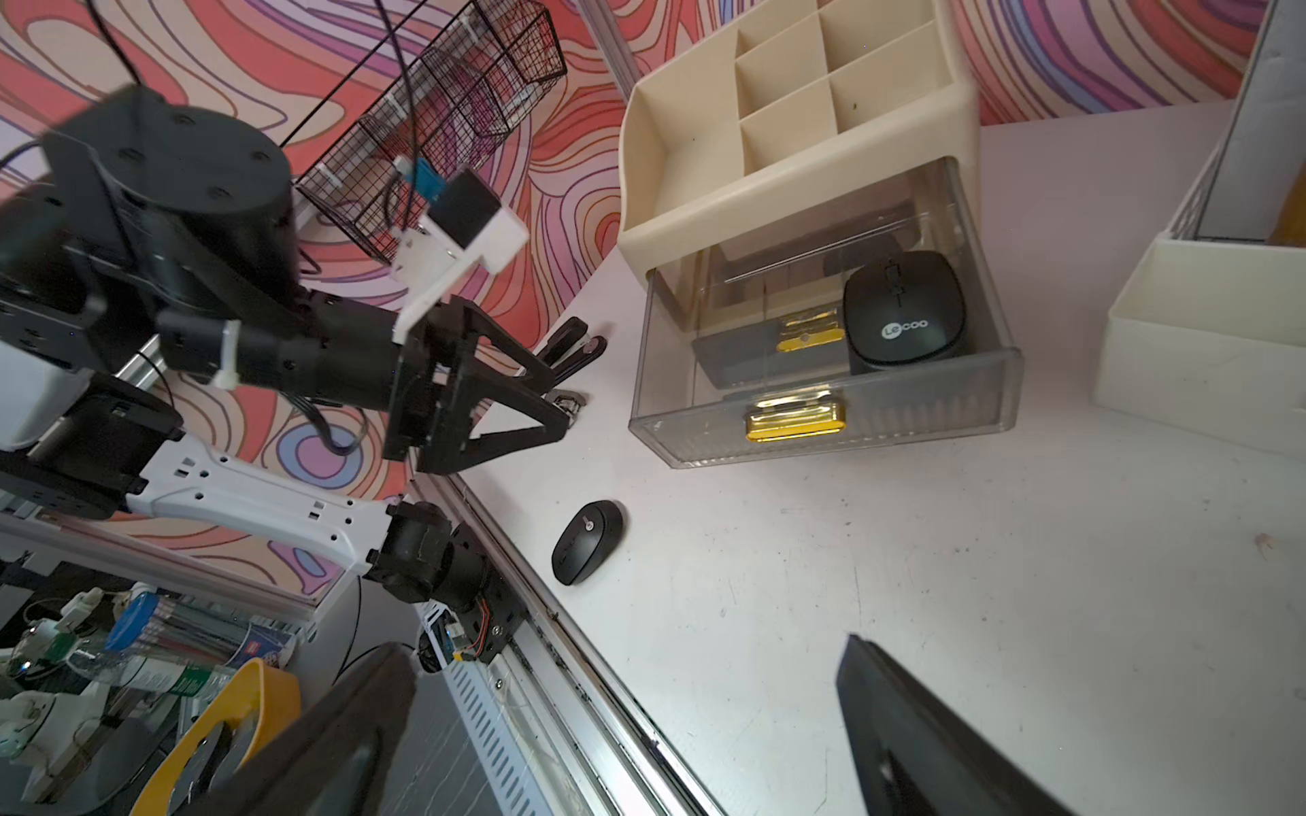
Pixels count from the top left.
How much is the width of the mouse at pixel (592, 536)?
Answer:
Around 5.7 cm.
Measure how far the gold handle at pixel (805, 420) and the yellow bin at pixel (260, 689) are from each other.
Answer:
Around 74.7 cm.
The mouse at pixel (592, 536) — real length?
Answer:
Around 10.0 cm.
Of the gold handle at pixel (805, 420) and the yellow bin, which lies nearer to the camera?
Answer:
The gold handle.
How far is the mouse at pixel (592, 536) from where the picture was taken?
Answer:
Around 49.4 cm.
